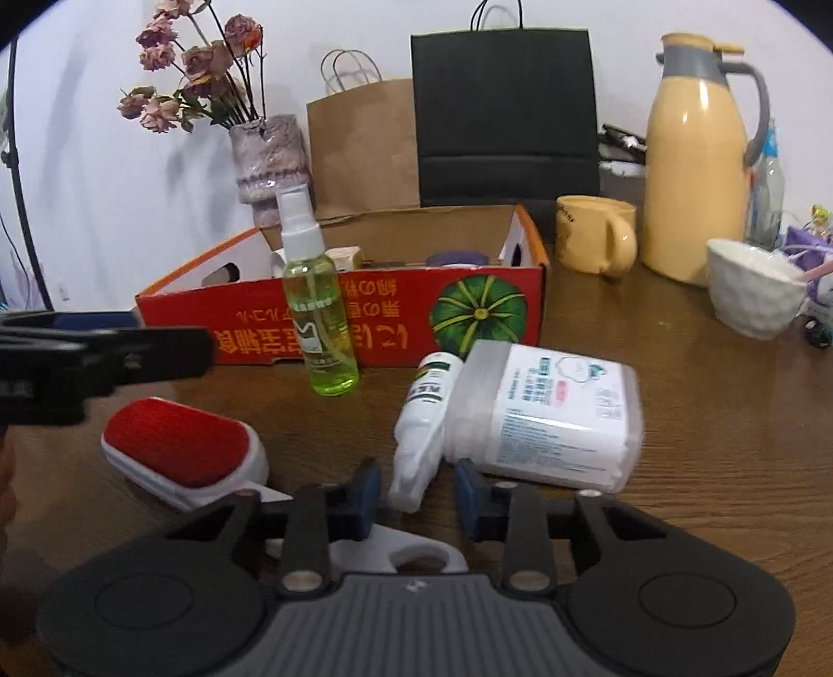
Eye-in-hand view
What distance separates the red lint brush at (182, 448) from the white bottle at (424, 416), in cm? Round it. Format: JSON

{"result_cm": 12}

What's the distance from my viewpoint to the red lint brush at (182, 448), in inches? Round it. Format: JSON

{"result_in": 7}

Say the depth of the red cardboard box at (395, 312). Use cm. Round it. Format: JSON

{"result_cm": 24}

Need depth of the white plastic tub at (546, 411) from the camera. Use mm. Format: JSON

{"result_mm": 150}

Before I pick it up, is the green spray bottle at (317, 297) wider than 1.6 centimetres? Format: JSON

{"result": true}

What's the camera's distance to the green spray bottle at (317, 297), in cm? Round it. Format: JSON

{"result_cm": 20}

